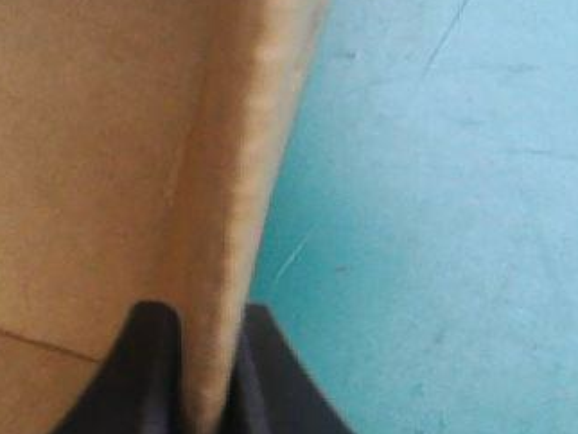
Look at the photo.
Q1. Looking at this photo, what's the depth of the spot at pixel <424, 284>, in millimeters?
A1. 233

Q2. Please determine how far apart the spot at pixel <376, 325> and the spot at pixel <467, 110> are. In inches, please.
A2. 2.3

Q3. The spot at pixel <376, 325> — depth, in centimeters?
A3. 23.4

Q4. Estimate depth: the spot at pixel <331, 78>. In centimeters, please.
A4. 22.6

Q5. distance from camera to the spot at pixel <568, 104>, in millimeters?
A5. 228

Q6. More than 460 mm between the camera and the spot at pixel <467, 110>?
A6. no

